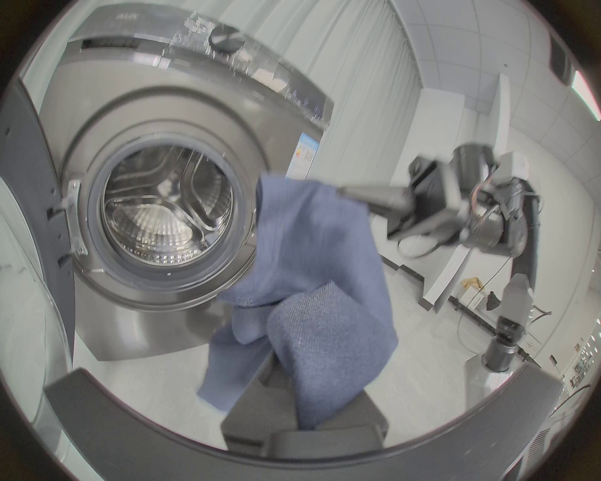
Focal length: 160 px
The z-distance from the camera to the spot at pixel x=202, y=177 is 49.3cm.
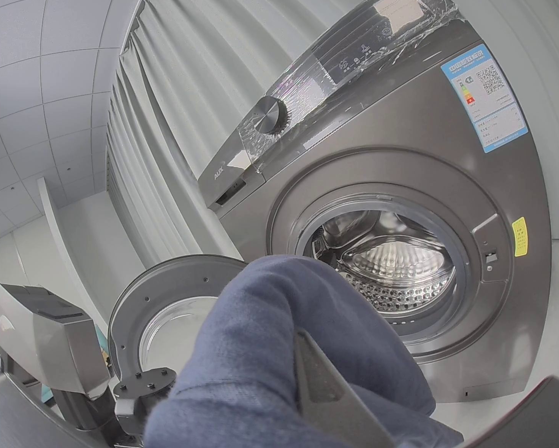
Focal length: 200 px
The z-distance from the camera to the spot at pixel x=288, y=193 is 34.9cm.
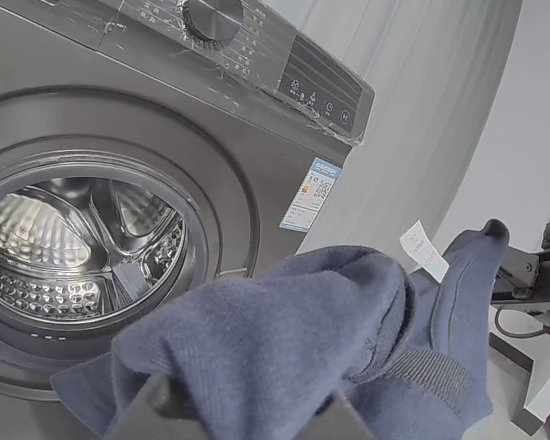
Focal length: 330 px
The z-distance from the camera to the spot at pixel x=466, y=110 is 183.6cm.
